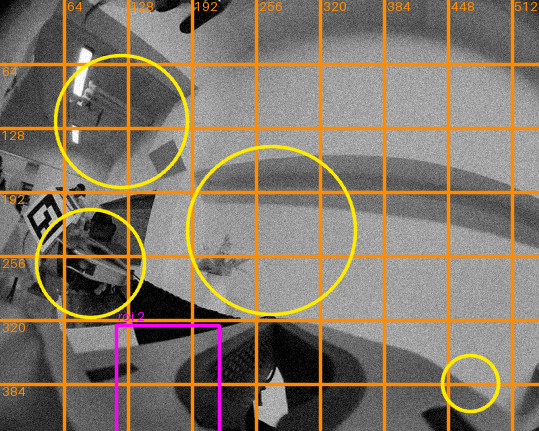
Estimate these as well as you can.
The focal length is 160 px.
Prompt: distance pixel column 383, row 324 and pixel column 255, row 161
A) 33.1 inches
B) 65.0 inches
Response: A)

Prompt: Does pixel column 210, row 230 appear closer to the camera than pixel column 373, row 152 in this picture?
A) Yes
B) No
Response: B)

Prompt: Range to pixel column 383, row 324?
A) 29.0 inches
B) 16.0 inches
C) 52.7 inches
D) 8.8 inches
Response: B)

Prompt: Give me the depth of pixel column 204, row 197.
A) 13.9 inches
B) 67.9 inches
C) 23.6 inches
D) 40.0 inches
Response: D)

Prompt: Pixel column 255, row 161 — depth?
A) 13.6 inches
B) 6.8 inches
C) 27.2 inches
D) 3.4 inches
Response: C)

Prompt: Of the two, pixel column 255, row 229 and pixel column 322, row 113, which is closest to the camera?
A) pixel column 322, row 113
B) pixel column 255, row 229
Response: A)

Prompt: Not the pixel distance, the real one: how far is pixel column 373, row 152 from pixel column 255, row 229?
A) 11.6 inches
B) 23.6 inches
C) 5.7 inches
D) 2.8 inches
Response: B)

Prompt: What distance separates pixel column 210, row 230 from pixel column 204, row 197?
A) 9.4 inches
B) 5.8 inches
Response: A)

